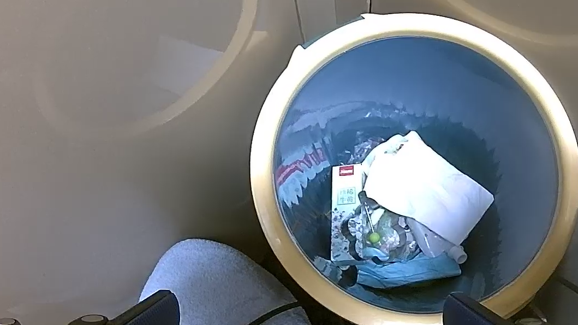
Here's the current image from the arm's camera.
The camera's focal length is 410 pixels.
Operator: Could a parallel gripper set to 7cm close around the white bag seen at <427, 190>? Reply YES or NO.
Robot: NO
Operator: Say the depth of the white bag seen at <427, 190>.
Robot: Approx. 50.6cm
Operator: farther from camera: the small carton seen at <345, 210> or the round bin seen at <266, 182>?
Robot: The small carton
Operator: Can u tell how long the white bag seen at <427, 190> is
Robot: Approx. 15.7cm
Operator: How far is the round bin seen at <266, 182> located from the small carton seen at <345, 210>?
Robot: Approx. 22.4cm
